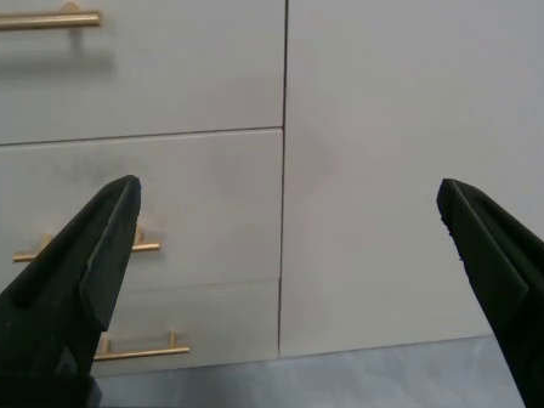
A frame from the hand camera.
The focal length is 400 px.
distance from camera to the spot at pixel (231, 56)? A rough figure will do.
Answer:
31 cm
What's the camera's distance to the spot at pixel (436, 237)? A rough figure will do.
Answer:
52 cm
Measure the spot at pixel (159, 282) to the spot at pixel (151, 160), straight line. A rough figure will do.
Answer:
20 cm
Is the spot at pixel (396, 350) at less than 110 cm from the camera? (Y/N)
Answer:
Y
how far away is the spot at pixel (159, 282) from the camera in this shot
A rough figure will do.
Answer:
50 cm
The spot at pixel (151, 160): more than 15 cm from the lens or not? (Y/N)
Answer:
Y
